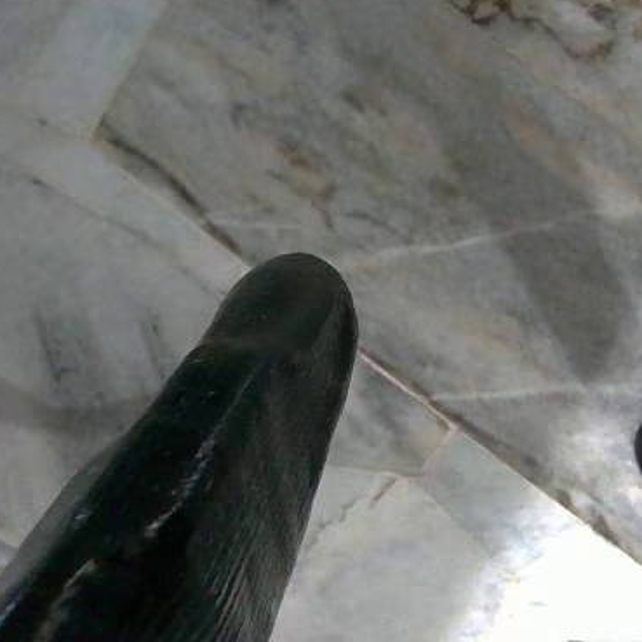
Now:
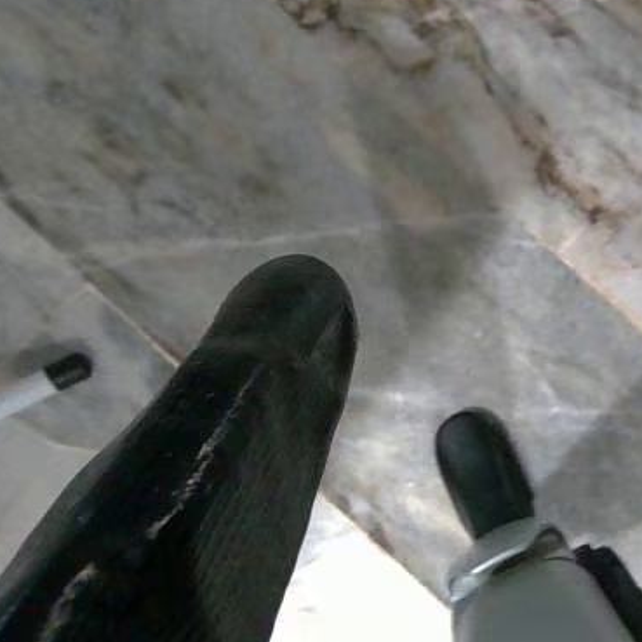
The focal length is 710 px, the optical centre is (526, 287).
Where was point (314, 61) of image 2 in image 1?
[491, 56]
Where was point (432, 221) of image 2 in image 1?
[627, 209]
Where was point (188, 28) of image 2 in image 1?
[361, 36]
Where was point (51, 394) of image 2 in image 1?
hidden
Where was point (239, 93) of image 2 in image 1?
[419, 96]
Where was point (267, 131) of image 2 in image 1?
[451, 132]
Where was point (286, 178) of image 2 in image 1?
[475, 178]
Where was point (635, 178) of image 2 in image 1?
out of view
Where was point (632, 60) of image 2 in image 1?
out of view
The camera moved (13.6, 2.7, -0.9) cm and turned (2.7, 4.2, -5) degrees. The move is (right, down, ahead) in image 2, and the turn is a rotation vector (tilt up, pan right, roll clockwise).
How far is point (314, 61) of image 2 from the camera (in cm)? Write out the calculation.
In image 1: (491, 56)
Lens distortion: small
Without the rotation = (491, 56) rotated by (-2.7, -4.2, 5) degrees = (458, 87)
Disparity in x = 458 − 314 = 144 px
Pixels from centre = 458 − 526 = -68 px
Depth = (focal length × move right − pixels from centre × move ahead) ÷ disparity = (710 × 13.6 − (-68) × (-0.9)) ÷ 144 = (9656 − 61.2) ÷ 144 = 9594.8 ÷ 144 = 66.6 cm
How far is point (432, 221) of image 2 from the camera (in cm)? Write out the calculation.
In image 1: (627, 209)
Lens distortion: small
Without the rotation = (627, 209) rotated by (-2.7, -4.2, 5) degrees = (579, 250)
Disparity in x = 579 − 432 = 147 px
Pixels from centre = 579 − 526 = 53 px
Depth = (focal length × move right − pixels from centre × move ahead) ÷ disparity = (710 × 13.6 − 53 × (-0.9)) ÷ 147 = (9656 − (-47.7)) ÷ 147 = 9703.7 ÷ 147 = 66.0 cm
